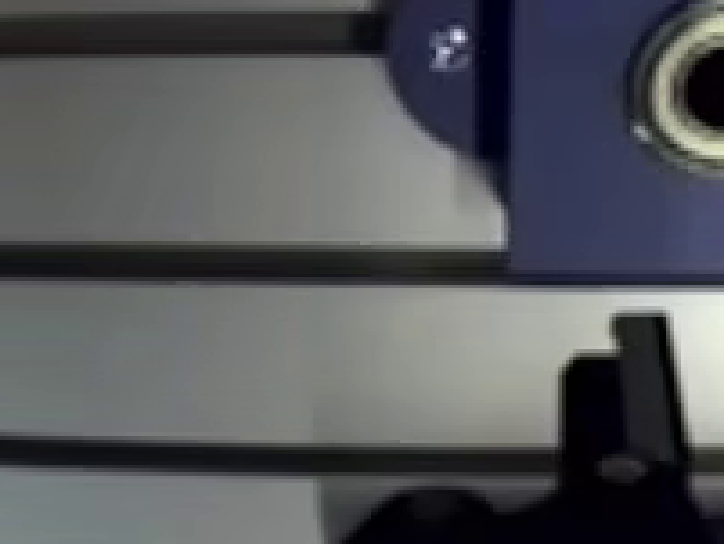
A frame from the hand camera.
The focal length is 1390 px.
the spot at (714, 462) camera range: 306 mm
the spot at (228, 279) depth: 289 mm
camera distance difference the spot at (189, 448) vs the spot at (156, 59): 50 mm
